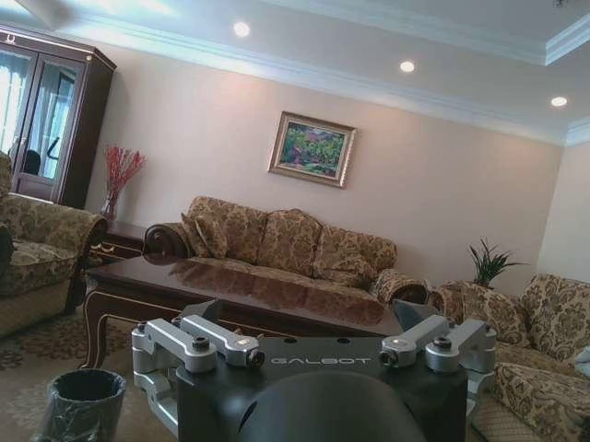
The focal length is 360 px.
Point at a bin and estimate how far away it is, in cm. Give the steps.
Position in the image: (81, 405)
Endpoints: (48, 401), (118, 417)
Apparent span = sqrt((118 - 48)^2 + (417 - 401)^2) = 72 px
Real span ≈ 22.0 cm
Depth = focal length * real span / apparent span = 360 * 22.0 / 72 = 110.0 cm
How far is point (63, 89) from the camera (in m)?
3.335
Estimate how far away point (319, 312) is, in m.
1.797
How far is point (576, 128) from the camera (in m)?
3.627
